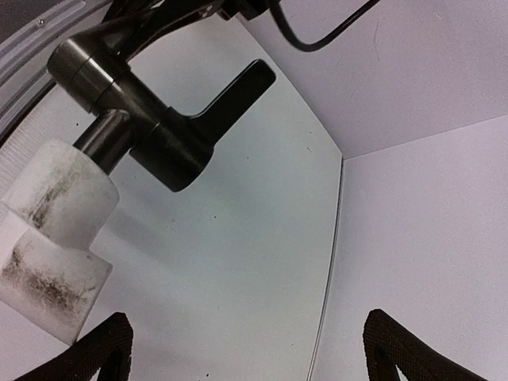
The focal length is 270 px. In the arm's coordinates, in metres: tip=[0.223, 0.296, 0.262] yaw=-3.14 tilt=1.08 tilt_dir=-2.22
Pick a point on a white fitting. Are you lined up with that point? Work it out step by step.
White fitting: at (62, 198)
Spot straight below the gripper: (77, 284)
Gap right in the image ≈ -0.066 m
Gap up in the image ≈ 0.040 m
Image right, in the arm's axes = (cos(yaw), sin(yaw)) = (cos(-3.14), sin(-3.14)) = (-1.000, -0.002)
Image up, in the arm's axes = (-sin(yaw), cos(yaw)) = (0.002, -1.000)
Move = gap right * image right + gap up * image up = -0.066 * (-1.000, -0.002) + 0.040 * (0.002, -1.000) = (0.066, -0.040) m
New position = tip + move = (0.223, 0.296) + (0.066, -0.040) = (0.289, 0.256) m
Length of the move = sqrt(0.066^2 + (-0.040)^2) = 0.077 m
Lined up (within 0.02 m)? 0.077 >= 0.02, so no
